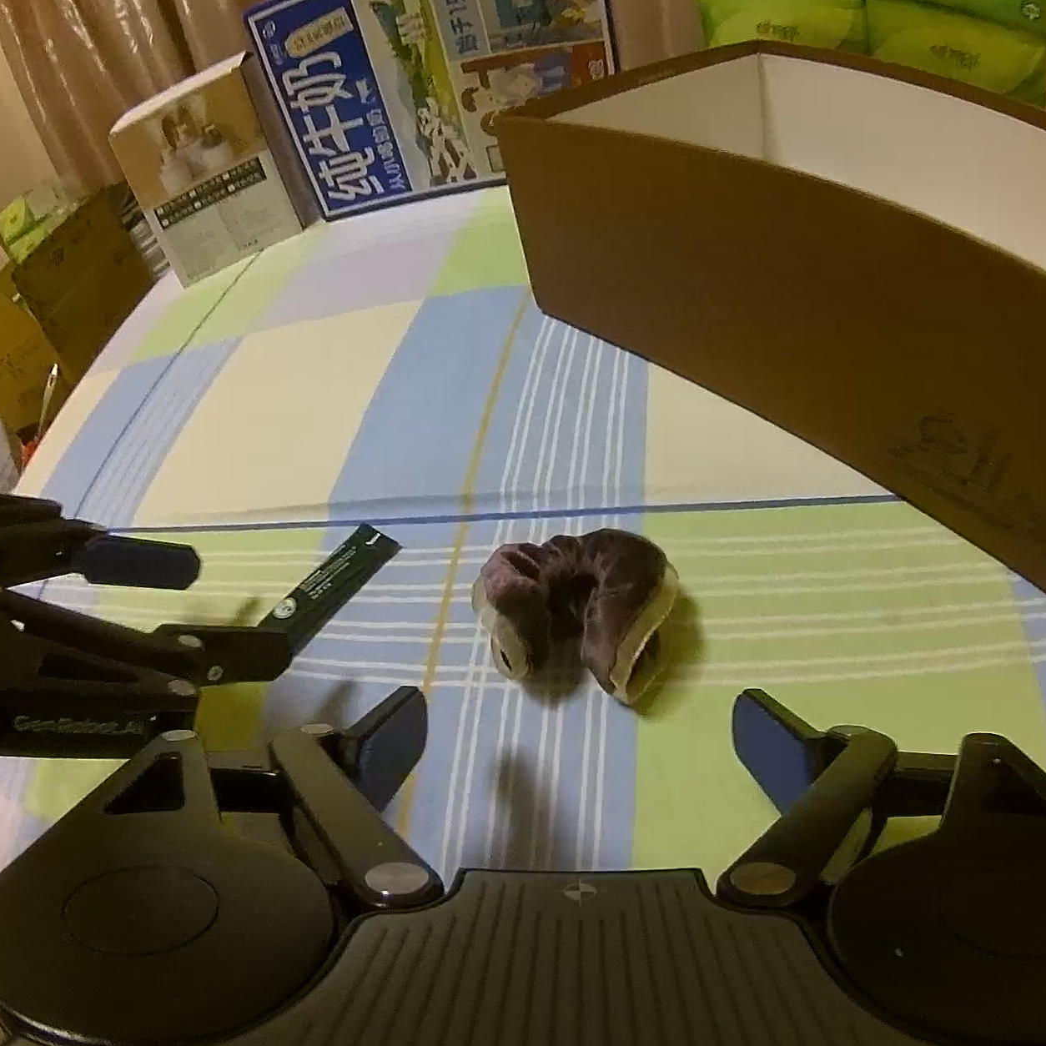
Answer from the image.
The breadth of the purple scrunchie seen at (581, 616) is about 0.060 metres.
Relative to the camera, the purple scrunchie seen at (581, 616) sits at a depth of 0.195 metres.
